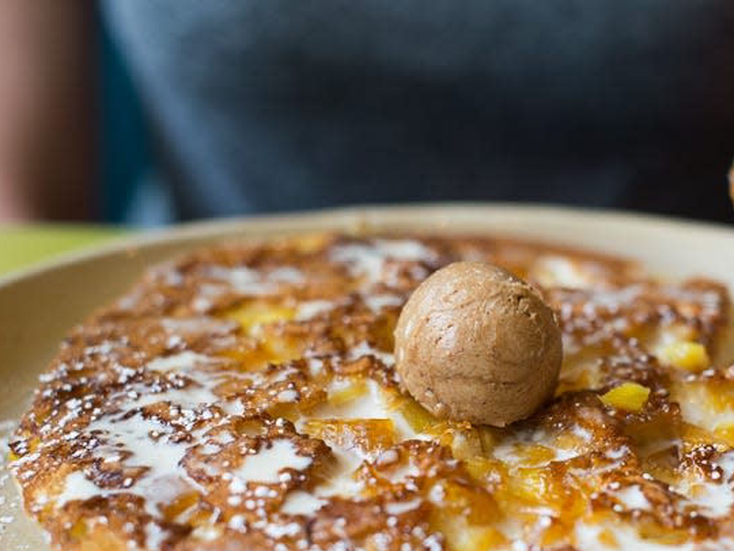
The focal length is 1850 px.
**Question:** What depth does the camera see the large round pancake located at <509, 508> at?
**Answer:** It's roughly 41.8 centimeters from the lens.

**Question:** How do the spot at <496, 310> and the spot at <6, 334> compare, which is closer to the camera?
**Answer:** It looks like the spot at <496, 310> is nearer.

**Question:** depth from camera for the scoop of cinnamon butter located at <477, 346>
**Answer:** The camera is 43.2 centimeters from the scoop of cinnamon butter located at <477, 346>.

**Question:** Under 70 centimeters from the camera, the spot at <722, 408>?
**Answer:** yes

**Question:** Is the spot at <309, 505> more distant from the camera than 94 centimeters?
**Answer:** no

**Question:** Between the scoop of cinnamon butter located at <477, 346> and the large round pancake located at <509, 508>, how far is it?
**Answer:** 4.0 centimeters

